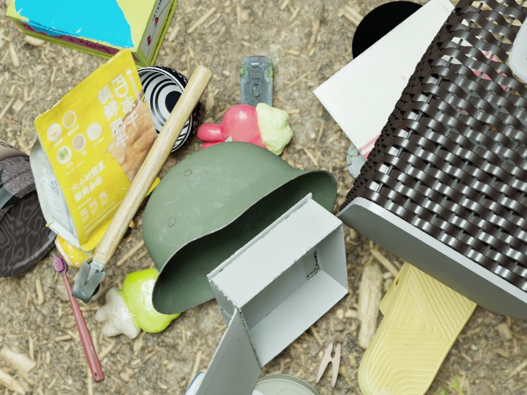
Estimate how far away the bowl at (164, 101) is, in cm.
86.5
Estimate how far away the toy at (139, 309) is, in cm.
85.4
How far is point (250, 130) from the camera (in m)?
0.83
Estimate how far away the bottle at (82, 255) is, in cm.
86.6
